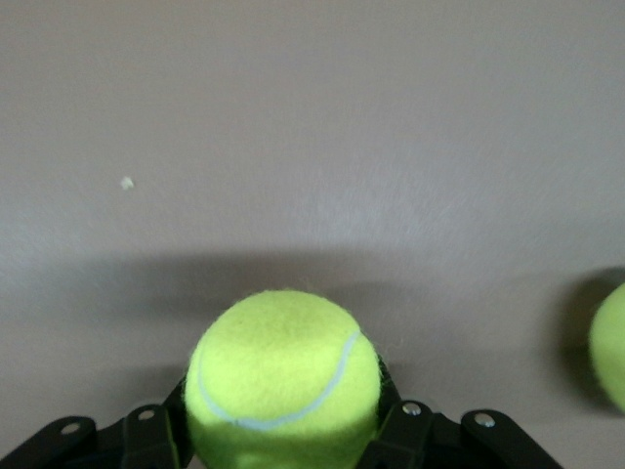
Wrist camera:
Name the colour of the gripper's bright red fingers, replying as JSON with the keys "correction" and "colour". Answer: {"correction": "The gripper's fingers are not bright red.", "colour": "black"}
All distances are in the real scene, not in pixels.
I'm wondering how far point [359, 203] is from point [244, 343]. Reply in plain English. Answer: The real-world distance between point [244, 343] and point [359, 203] is approximately 0.088 m.
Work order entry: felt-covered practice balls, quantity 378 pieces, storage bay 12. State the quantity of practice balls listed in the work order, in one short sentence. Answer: The work order lists 378 pieces.
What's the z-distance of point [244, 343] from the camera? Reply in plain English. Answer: Along the camera's viewing axis, point [244, 343] is 0.115 m out.
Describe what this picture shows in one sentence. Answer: A bright yellow-green ball with a pale curved seam sits between black gripper fingers over a plain grey surface, with part of a similar ball at the right edge.
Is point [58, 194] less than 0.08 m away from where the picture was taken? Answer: Nope.
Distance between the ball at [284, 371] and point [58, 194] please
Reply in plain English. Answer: A string stretched from the ball at [284, 371] to point [58, 194] would measure 0.144 m.
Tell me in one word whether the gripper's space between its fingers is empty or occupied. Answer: Occupied
